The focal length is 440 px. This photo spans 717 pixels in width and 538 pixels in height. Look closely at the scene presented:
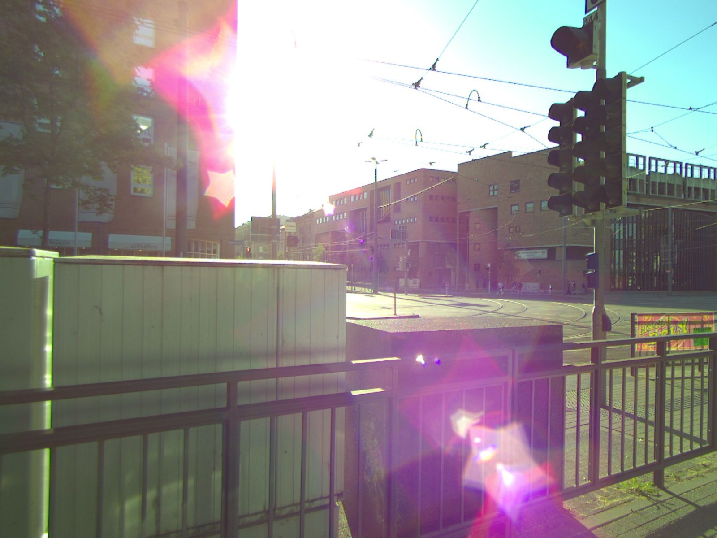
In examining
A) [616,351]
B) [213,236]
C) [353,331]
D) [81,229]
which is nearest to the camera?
[616,351]

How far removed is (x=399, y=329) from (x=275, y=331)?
3535 mm

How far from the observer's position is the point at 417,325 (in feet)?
45.6

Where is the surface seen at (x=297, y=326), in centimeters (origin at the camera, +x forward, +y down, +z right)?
(1338, 167, -182)

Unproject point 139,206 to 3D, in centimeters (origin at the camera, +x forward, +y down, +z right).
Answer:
(2588, -342, -1248)

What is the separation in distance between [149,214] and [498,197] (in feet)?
184

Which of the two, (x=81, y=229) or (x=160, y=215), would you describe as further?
(x=81, y=229)

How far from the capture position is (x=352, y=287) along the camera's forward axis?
52.5 m

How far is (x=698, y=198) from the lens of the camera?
7071 cm

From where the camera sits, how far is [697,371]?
687cm

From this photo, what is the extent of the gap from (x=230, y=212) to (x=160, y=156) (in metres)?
15.0

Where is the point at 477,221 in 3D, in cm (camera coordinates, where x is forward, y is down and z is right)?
(7304, -763, 2000)

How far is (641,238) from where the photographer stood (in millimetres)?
62894

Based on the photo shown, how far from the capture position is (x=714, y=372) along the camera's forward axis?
6773mm

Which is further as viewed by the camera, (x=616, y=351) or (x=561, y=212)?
(x=616, y=351)

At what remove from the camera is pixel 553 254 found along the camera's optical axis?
62.3 meters

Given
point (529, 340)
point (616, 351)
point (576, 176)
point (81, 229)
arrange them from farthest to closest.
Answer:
point (81, 229), point (529, 340), point (616, 351), point (576, 176)

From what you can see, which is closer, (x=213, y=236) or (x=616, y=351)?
(x=616, y=351)

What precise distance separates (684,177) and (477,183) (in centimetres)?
3297

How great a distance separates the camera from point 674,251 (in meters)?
63.4

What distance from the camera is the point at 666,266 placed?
55652 millimetres

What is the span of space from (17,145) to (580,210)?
14.2 meters

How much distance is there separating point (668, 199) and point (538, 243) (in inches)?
907
